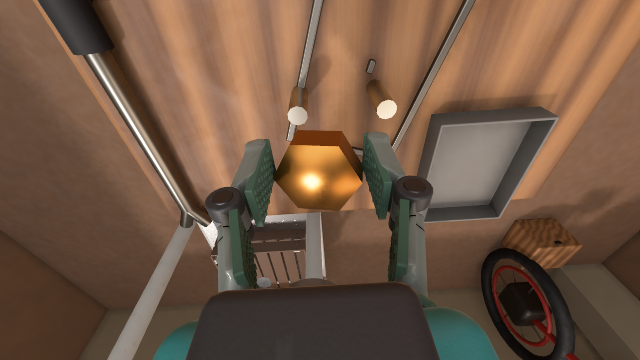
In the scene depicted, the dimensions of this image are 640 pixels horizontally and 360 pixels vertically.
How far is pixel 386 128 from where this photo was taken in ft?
0.85

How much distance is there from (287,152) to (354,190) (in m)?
0.04

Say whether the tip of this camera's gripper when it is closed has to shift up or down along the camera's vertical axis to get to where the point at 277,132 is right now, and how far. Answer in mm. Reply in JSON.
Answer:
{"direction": "up", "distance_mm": 42}

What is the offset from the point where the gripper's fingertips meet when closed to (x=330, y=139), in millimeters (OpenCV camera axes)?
(7, -14, -4)

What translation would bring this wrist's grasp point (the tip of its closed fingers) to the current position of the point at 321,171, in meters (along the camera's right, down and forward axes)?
(0.002, 0.003, -0.007)

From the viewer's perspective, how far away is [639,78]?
1.02 m

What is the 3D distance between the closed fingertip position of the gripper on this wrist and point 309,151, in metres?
0.01

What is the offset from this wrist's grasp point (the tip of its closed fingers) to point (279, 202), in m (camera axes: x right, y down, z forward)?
(-0.052, 0.037, 0.186)

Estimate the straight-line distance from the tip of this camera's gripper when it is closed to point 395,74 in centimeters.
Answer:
14.3

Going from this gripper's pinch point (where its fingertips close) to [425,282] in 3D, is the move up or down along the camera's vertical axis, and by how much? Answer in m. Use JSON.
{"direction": "down", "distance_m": 0.041}

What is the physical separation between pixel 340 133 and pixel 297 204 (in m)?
0.05

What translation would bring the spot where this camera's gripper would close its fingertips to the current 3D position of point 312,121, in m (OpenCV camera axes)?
(-0.007, -0.052, 0.115)

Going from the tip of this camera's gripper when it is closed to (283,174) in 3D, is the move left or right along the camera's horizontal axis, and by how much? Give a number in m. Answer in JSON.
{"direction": "left", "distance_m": 0.019}

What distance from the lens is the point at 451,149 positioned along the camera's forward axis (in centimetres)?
27.5

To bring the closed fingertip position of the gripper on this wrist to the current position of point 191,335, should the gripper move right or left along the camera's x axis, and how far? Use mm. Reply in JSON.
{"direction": "left", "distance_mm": 26}

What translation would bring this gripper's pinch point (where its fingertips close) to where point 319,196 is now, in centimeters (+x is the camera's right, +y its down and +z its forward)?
(0.1, 1.7, 0.3)

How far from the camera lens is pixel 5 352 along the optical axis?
1.46m

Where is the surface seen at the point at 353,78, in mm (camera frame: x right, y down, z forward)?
(31, -93, 226)

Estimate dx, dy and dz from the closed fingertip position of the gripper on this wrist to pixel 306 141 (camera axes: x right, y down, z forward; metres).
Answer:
(-0.006, -0.013, -0.005)
